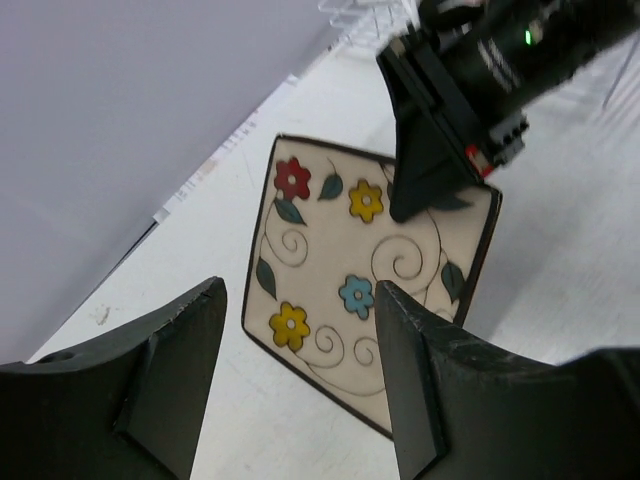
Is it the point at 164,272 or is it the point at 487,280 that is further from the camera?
the point at 164,272

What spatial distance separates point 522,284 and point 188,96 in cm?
49.3

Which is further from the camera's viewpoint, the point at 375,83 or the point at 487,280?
the point at 375,83

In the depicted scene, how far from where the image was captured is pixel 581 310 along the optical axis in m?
0.303

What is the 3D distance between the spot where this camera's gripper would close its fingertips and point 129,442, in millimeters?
84

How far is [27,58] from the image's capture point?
1.388 feet

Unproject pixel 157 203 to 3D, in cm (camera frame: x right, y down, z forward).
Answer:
(-24.3, -6.3, 61.4)

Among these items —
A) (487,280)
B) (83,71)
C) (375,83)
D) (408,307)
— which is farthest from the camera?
(375,83)

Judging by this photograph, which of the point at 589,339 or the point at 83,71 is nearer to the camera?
the point at 589,339

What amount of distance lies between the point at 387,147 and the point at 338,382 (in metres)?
0.276

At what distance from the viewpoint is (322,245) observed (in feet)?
1.127

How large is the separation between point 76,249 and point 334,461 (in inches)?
18.23

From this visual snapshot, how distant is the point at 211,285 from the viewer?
0.133 meters

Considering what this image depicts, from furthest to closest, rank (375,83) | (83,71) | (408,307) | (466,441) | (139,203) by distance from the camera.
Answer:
(139,203) → (375,83) → (83,71) → (408,307) → (466,441)

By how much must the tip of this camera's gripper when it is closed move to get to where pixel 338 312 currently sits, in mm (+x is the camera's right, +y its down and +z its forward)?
(28, 43, 192)

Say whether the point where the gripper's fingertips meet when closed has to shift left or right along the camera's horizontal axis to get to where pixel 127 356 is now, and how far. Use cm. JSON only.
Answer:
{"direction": "left", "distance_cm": 3.0}

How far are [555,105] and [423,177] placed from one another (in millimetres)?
248

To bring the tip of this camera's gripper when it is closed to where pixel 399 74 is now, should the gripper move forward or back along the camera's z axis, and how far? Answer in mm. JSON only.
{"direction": "forward", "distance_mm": 80}

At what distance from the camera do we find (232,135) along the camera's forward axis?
0.631m

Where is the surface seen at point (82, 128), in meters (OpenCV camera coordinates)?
(-0.291, -0.146, 0.492)

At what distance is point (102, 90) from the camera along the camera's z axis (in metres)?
0.486

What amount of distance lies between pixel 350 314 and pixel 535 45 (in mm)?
226

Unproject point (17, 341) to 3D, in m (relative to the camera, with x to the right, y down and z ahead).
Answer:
(-0.427, 0.141, 0.561)

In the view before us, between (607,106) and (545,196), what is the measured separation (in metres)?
0.117

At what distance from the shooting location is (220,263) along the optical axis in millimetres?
488

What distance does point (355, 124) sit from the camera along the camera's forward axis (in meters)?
0.513

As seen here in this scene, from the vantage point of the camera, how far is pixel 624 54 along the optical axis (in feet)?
1.312
